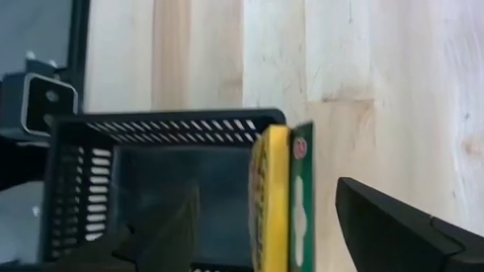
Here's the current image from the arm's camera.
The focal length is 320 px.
The flat yellow-and-green crayon box at x=281, y=217 sits 0.7 in from the gripper's fingertips.
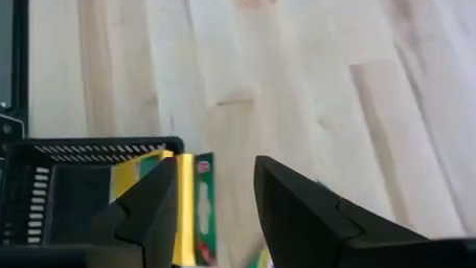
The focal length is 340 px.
The box at x=194, y=207 sits 4.8 in from the gripper's fingertips.
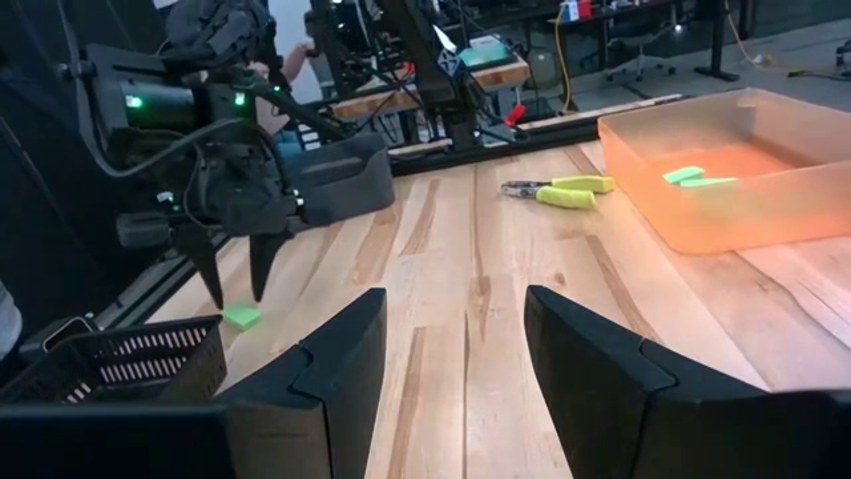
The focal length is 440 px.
The orange tray at x=745, y=180 sits 12.9 in from the gripper's fingertips.
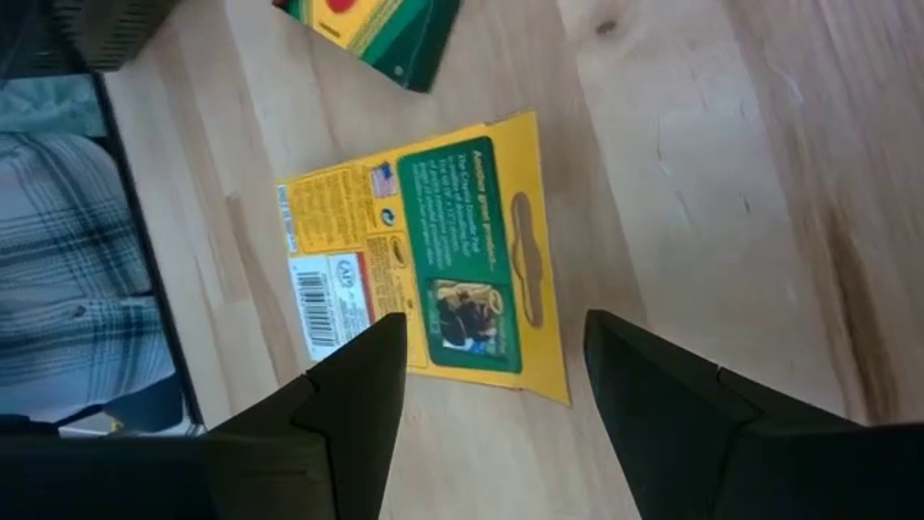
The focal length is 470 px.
The crayon box at x=420, y=260 sits 1.7 in from the gripper's fingertips.
